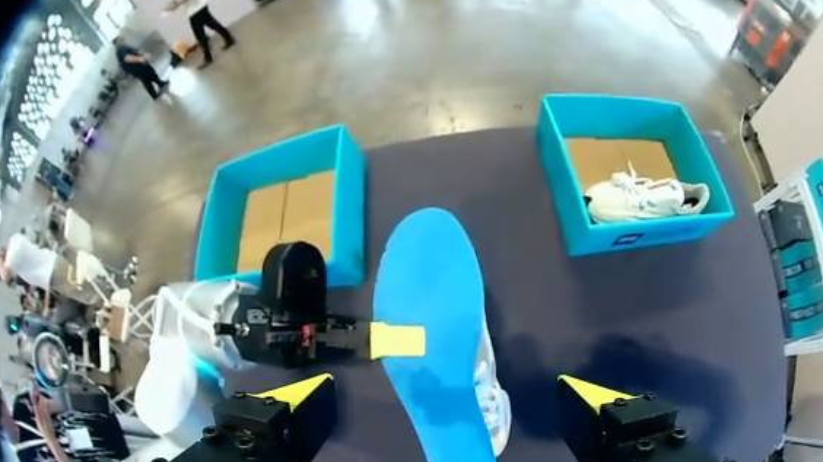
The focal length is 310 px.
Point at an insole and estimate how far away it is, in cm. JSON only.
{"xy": [429, 334], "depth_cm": 22.7}
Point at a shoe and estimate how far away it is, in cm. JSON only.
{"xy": [495, 411], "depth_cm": 43.5}
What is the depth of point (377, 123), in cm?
172.0
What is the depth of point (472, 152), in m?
0.66
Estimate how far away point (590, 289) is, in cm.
55.0
